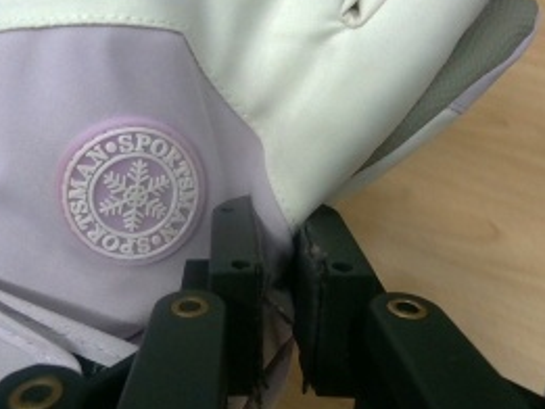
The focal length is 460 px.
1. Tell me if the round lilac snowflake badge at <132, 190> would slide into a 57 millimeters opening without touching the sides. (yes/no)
Yes.
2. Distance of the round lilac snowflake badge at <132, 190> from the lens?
89 millimeters.
